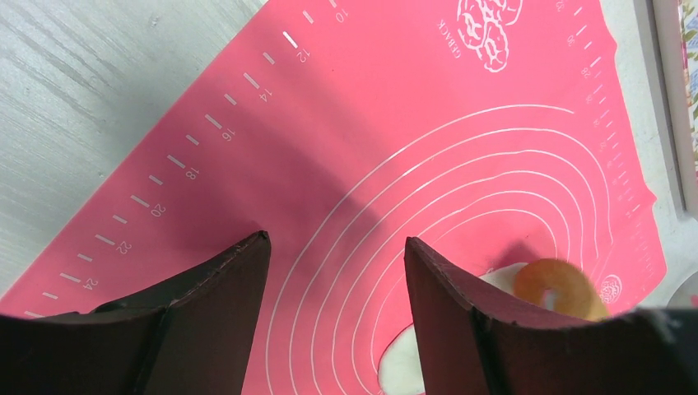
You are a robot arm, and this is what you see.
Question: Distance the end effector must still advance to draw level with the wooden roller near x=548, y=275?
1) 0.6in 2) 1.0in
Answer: 1

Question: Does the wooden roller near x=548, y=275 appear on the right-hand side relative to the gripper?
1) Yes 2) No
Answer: 1

